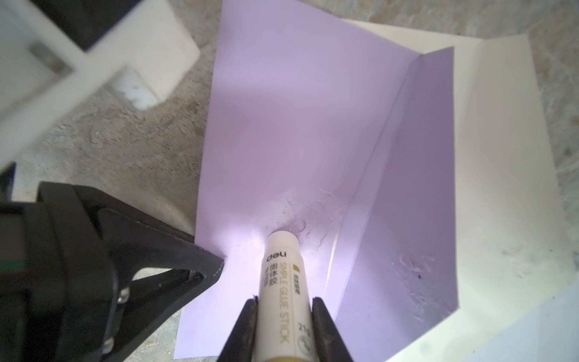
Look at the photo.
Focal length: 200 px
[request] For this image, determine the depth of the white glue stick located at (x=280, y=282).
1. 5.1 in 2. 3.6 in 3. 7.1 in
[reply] 2
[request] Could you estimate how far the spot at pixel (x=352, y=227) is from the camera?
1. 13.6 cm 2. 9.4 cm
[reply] 1
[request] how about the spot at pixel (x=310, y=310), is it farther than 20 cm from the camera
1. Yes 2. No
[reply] 2
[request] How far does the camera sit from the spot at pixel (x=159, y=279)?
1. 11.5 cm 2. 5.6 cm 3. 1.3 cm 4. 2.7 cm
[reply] 1
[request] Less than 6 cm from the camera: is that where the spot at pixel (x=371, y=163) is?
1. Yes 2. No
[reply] 2
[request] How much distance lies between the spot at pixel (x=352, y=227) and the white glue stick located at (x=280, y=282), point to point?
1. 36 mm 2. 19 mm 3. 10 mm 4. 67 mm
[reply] 4
